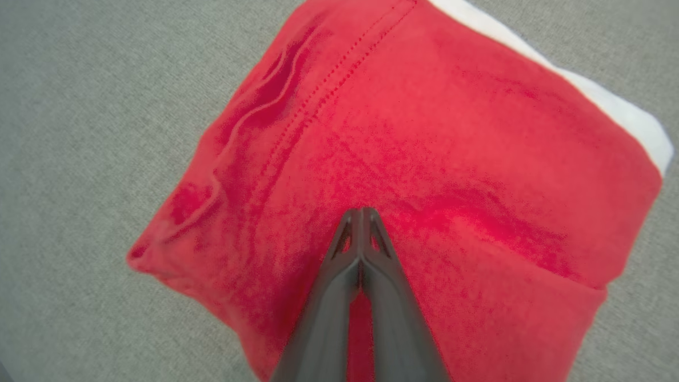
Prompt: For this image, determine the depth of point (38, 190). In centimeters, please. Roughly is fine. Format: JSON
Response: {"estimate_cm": 16}

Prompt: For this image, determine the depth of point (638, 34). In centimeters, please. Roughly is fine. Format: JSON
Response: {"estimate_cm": 16}

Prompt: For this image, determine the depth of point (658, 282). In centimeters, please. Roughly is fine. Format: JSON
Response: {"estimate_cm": 12}

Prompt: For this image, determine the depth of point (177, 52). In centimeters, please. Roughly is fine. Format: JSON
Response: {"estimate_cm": 17}

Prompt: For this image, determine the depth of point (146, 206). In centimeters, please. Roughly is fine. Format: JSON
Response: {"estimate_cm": 15}

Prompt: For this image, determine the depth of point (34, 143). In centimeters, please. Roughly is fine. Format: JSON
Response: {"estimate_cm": 17}

